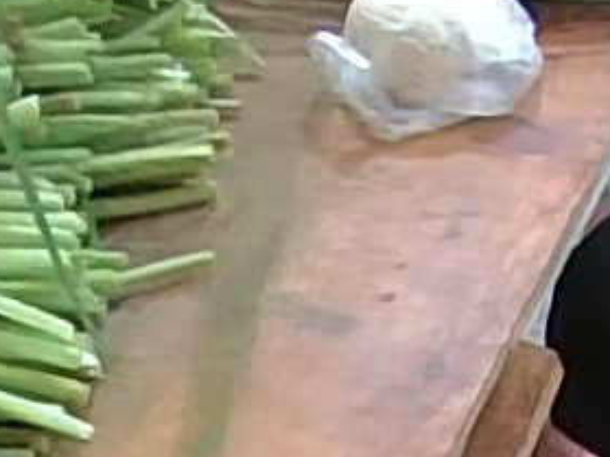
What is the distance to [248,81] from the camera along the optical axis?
59.3 cm

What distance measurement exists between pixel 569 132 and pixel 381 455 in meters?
0.198

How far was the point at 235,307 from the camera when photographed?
0.471m

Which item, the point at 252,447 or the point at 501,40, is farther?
the point at 501,40

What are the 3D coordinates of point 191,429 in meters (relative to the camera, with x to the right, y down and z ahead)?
(-0.038, 0.067, 0.428)

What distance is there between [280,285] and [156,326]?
4.8cm

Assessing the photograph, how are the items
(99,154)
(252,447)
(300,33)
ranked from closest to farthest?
(252,447) < (99,154) < (300,33)

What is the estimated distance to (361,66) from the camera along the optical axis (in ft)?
1.772

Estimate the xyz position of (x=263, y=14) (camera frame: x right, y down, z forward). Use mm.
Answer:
(-20, -104, 636)

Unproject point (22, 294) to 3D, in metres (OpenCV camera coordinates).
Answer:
(-0.091, 0.021, 0.421)

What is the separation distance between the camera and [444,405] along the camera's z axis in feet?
1.400

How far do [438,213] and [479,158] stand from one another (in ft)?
0.131

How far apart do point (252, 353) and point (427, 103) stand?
154 mm

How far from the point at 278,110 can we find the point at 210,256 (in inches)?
4.36

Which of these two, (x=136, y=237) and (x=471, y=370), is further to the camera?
(x=136, y=237)

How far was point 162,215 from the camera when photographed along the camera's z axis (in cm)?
51.5

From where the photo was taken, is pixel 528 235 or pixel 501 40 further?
pixel 501 40

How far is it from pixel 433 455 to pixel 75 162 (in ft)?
0.575

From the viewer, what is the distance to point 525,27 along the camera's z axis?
56.7 cm

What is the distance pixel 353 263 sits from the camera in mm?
486

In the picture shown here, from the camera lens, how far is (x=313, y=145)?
55.0 centimetres

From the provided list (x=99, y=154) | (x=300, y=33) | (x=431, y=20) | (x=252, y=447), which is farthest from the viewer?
(x=300, y=33)

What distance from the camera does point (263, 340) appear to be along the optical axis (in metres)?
0.460
